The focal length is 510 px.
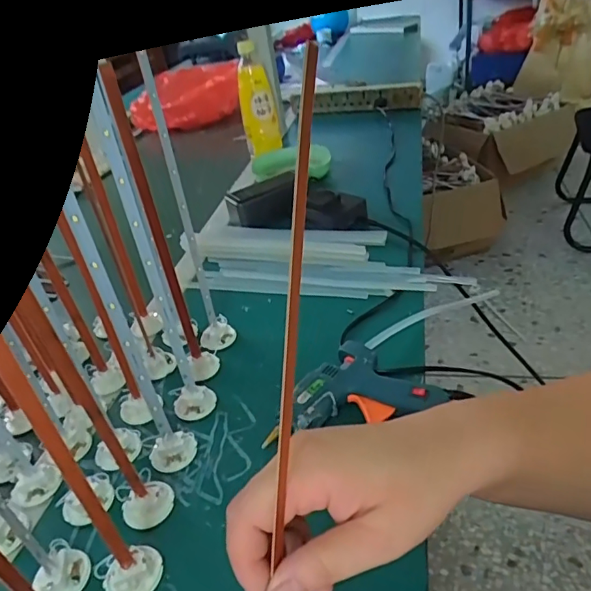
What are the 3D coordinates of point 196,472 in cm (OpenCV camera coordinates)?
(-8.1, 14.5, 41.7)

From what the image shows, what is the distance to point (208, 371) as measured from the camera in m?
0.51

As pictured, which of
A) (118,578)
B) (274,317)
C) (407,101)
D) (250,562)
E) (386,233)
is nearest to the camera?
(250,562)

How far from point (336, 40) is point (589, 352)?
117.4cm

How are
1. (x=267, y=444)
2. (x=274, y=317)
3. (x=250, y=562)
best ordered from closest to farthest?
(x=250, y=562) < (x=267, y=444) < (x=274, y=317)

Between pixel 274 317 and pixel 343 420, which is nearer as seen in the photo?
pixel 343 420

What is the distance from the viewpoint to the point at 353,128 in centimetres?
94.8

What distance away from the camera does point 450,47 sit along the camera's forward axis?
205.4cm

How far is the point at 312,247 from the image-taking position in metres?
0.64

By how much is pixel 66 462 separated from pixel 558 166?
7.342 ft

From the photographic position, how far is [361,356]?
46.4 cm

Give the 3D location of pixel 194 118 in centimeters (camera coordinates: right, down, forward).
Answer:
(-23.0, -40.2, 115.7)

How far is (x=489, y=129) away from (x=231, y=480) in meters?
1.81

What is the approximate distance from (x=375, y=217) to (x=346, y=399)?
1.043 feet

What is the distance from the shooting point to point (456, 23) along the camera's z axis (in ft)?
5.82

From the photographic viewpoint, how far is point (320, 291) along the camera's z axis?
1.965ft

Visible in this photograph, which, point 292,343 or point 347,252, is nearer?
point 292,343

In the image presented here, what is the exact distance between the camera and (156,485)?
40.0 cm

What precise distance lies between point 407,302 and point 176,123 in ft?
2.78

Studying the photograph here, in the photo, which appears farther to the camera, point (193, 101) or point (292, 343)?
point (193, 101)

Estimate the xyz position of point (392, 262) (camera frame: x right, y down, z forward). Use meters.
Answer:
(0.117, -0.039, 0.610)

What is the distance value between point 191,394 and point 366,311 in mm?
213

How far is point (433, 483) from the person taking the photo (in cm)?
23.7
